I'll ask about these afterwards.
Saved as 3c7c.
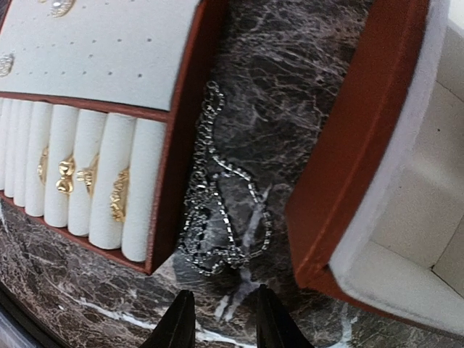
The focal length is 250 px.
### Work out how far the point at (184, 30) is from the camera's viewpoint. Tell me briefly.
It's roughly 7.6cm from the lens.

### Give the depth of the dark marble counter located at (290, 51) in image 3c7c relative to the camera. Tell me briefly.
Looks like 9.2cm.

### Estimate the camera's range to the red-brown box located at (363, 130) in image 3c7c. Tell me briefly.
Maybe 4.3cm.

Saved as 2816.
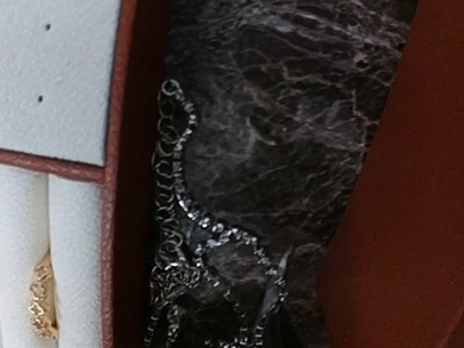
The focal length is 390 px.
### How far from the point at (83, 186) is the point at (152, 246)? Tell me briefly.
I'd say 2.9cm.

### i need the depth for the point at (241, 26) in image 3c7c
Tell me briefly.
I'd say 9.5cm.

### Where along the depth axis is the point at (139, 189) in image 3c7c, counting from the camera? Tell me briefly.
8.7cm.

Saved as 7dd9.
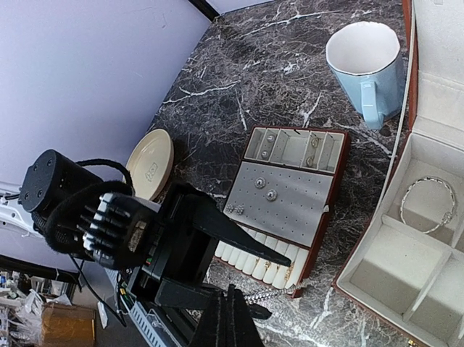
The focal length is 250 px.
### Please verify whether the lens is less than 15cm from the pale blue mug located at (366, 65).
no

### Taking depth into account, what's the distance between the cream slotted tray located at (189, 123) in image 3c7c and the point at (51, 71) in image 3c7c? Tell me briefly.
I'd say 7.3cm.

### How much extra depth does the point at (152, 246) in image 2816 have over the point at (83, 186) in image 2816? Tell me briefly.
The gap is 2.3cm.

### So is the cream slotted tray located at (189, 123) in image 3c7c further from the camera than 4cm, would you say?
yes

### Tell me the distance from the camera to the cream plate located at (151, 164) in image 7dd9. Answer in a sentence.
The camera is 58.8cm from the cream plate located at (151, 164) in image 7dd9.

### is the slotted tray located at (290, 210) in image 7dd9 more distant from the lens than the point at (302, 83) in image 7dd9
no

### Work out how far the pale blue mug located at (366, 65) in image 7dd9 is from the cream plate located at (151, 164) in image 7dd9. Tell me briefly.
Estimated: 50.1cm.

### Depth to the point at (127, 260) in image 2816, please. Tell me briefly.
It's 8.2cm away.

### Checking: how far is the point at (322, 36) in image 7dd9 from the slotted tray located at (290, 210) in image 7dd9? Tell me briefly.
They're about 32.7cm apart.

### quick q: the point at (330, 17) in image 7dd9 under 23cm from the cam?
no

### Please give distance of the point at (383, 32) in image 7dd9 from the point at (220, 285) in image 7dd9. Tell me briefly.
Straight line: 39.0cm.

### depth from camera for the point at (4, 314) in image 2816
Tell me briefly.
Around 8.0cm.

